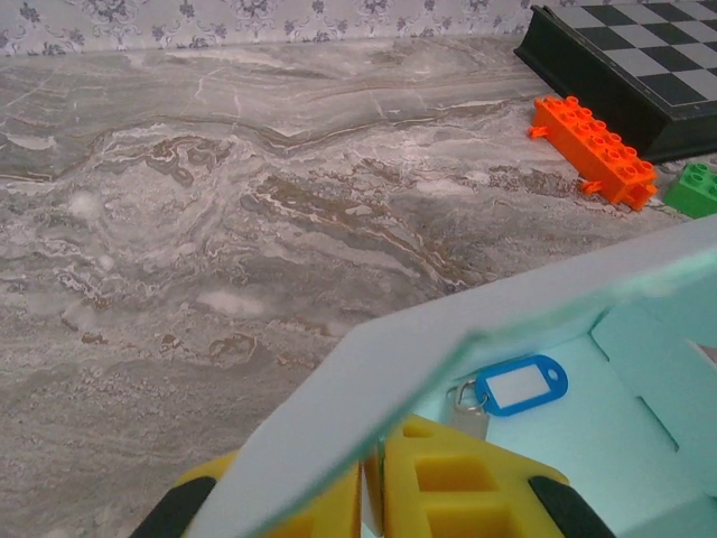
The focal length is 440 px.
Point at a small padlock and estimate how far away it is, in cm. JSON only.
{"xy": [472, 419], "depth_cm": 19.4}
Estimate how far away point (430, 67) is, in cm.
39.1
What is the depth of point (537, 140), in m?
0.34
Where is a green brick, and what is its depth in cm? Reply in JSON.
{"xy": [692, 195], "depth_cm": 30.0}
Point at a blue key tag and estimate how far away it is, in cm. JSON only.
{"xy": [511, 387], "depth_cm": 20.3}
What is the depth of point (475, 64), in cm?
40.5
